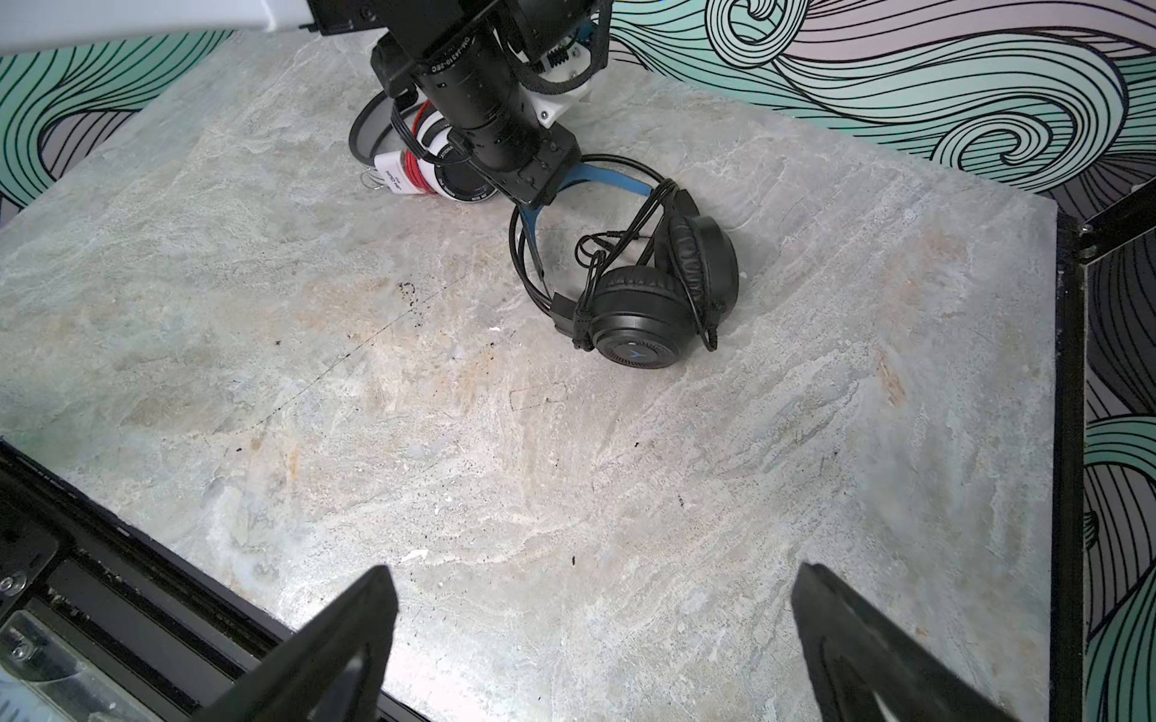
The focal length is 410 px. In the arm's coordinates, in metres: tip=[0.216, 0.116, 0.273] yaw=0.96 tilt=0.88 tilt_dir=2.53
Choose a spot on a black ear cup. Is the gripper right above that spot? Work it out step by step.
Black ear cup: at (640, 309)
Where the gripper would land: (587, 556)
Gap right in the picture ≈ 0.043 m
Gap up in the picture ≈ 0.175 m
Picture right, in the arm's axes = (cos(yaw), sin(yaw)) = (cos(0.96), sin(0.96)) = (0.574, 0.819)
Picture up, in the arm's axes = (-sin(yaw), cos(yaw)) = (-0.819, 0.574)
Move = gap right * picture right + gap up * picture up = 0.043 * (0.574, 0.819) + 0.175 * (-0.819, 0.574) = (-0.119, 0.136) m
New position = tip + move = (0.216, 0.116) + (-0.119, 0.136) = (0.097, 0.252) m
Distance to move = sqrt((-0.119)^2 + 0.136^2) = 0.181 m
Lined up (within 0.02 m)? 0.181 >= 0.02, so no
